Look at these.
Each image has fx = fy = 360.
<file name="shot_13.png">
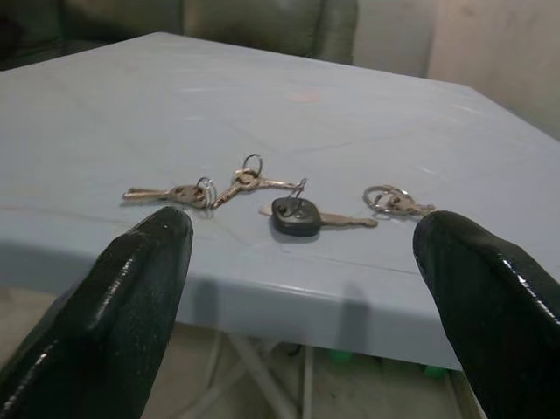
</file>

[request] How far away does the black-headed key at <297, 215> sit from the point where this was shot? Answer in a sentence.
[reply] The photo places the black-headed key at <297, 215> at a depth of 0.220 metres.
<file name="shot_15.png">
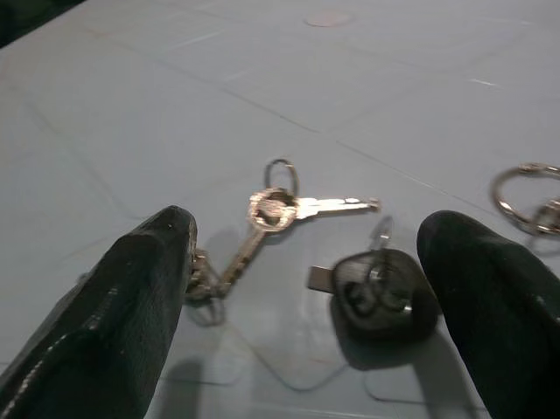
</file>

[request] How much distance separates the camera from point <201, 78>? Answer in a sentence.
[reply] The camera's distance to point <201, 78> comes out to 0.280 metres.
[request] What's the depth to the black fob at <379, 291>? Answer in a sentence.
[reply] Measured from the camera, the black fob at <379, 291> is 0.105 metres away.
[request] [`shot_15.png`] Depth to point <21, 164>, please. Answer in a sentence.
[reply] From the lens, point <21, 164> is about 0.210 metres away.
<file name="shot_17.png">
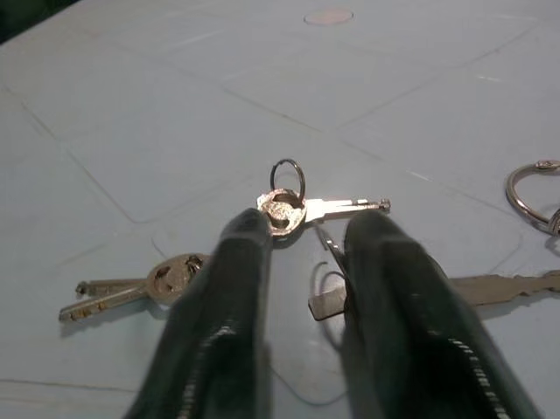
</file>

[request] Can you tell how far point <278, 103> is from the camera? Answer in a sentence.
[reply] The camera is separated from point <278, 103> by 0.224 metres.
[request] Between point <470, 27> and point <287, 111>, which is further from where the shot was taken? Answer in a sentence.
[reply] Of the two, point <287, 111> and point <470, 27>, the farther is point <470, 27>.
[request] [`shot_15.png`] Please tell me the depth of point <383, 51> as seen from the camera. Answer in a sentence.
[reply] From the look of it, point <383, 51> is 0.278 metres from the camera.
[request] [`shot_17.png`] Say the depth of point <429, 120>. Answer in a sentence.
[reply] The distance between the lens and point <429, 120> is 0.188 metres.
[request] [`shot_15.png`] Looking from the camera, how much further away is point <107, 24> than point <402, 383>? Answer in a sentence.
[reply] How much farther point <107, 24> is than point <402, 383> from the camera: 0.351 metres.
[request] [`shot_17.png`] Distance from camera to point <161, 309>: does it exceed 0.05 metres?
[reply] Yes
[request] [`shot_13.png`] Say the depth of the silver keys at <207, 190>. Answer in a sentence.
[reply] The silver keys at <207, 190> lie at roughly 0.244 metres from the camera.
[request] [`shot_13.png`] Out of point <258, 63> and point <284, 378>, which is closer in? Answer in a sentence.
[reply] Of point <258, 63> and point <284, 378>, nearest the camera position is point <258, 63>.
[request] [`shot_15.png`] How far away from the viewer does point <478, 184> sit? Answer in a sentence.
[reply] Point <478, 184> sits 0.149 metres from the camera.
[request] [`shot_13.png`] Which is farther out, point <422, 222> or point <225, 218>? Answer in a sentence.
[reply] Between point <422, 222> and point <225, 218>, the more distant from the lens is point <225, 218>.
